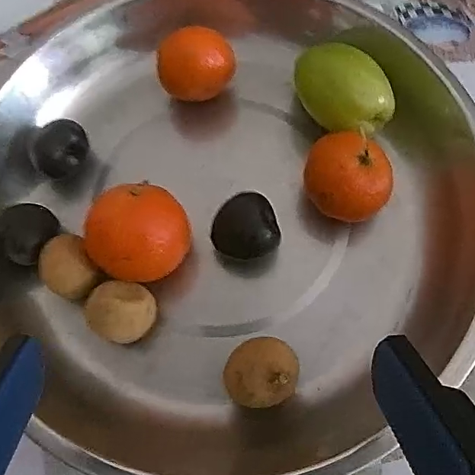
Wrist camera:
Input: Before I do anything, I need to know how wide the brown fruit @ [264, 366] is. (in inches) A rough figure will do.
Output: About 1 inch
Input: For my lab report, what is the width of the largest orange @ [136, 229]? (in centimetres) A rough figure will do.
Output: About 4 centimetres
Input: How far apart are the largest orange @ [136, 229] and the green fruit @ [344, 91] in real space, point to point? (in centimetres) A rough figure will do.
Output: About 10 centimetres
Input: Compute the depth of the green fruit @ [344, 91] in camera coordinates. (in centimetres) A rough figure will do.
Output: About 19 centimetres
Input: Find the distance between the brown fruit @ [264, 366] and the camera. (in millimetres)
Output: About 153 millimetres
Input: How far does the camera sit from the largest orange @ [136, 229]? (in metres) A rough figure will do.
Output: About 0.17 metres
